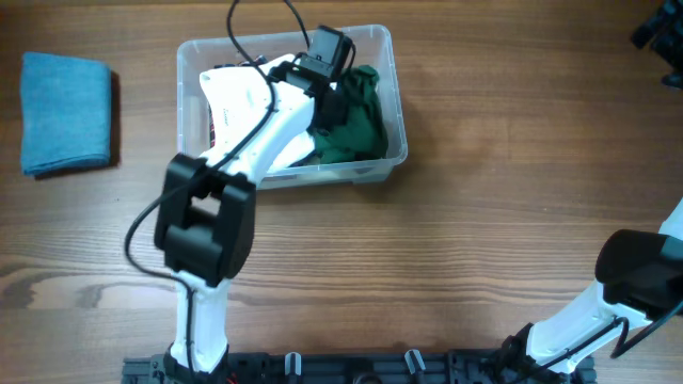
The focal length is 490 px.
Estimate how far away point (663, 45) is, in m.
0.595
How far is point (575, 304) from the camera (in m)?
0.602
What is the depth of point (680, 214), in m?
0.453
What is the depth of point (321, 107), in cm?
66.1
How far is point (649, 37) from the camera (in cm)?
61.9
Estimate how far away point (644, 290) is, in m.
0.488
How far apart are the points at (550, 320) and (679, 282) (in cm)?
20.8
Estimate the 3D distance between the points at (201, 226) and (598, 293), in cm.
44.0
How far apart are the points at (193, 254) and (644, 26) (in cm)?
61.5
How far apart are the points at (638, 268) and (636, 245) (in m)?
0.028
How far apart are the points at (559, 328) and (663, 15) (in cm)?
41.3
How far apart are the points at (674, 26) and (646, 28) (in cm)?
3.3
